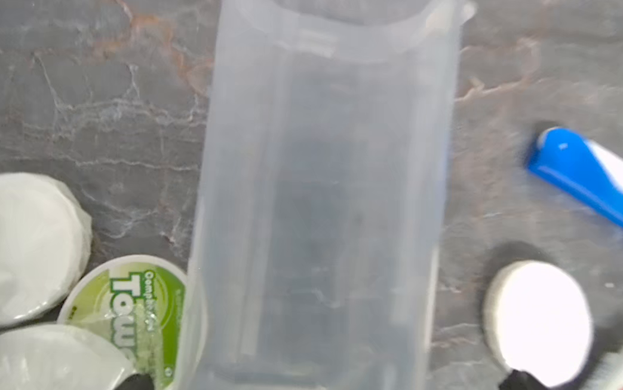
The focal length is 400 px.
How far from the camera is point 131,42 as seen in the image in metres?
0.159

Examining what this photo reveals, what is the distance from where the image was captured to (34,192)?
13.6cm

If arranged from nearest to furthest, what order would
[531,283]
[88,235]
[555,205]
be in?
[88,235]
[531,283]
[555,205]

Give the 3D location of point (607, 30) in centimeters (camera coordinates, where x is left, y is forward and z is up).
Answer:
(-16.2, 20.7, 8.4)

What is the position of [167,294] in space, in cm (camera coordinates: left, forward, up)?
(4.8, 14.1, -3.1)

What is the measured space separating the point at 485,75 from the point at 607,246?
9.6cm

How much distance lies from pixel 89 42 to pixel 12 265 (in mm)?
81

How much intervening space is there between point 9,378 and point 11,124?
0.264 ft

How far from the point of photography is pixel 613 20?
20.9 cm

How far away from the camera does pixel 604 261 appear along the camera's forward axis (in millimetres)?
187

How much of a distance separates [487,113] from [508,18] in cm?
5.2

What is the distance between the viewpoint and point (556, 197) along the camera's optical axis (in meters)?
0.187

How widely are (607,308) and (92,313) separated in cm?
21.3

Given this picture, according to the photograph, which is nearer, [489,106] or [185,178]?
[185,178]

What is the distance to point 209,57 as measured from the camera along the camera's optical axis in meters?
0.164

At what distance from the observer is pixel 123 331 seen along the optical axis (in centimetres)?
13.4

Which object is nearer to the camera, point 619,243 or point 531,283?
point 531,283

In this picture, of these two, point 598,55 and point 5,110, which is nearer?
point 5,110

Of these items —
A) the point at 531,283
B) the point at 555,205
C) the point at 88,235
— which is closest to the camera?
the point at 88,235

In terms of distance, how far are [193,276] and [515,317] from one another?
127 mm

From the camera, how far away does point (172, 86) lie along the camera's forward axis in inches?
6.28

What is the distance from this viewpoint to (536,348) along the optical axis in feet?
0.535

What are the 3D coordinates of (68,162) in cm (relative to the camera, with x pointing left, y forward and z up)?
(8.8, 14.9, 1.2)
